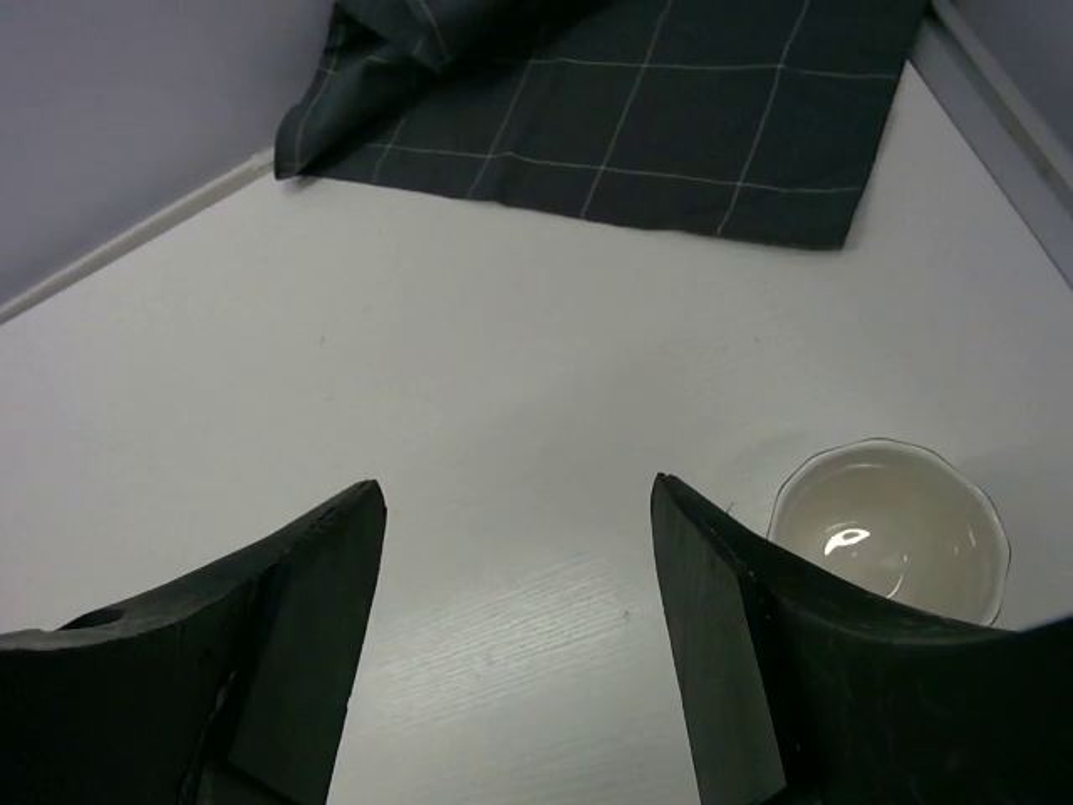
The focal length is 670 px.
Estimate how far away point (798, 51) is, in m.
0.442
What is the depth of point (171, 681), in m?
0.065
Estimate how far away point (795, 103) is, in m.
0.432
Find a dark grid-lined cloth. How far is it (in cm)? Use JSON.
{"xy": [725, 118], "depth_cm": 44.7}
